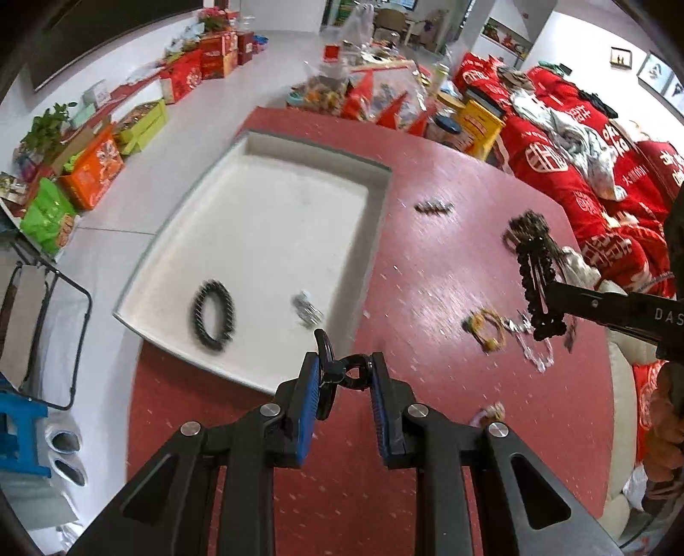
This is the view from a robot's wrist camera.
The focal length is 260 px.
Q1. Which sits further from the lens, the surface at 186,117 or the surface at 515,181?
A1. The surface at 186,117.

Q2. How far would I have to move to get from the surface at 186,117 to the surface at 515,181 in a straight line?
A2. 1.796 meters.

Q3. In terms of distance from the camera, by what margin does the surface at 548,399 exceed the surface at 497,492?
A3. 0.212 meters.

Q4. depth check: the surface at 237,107 vs the surface at 175,306, which is farther
A4. The surface at 237,107.

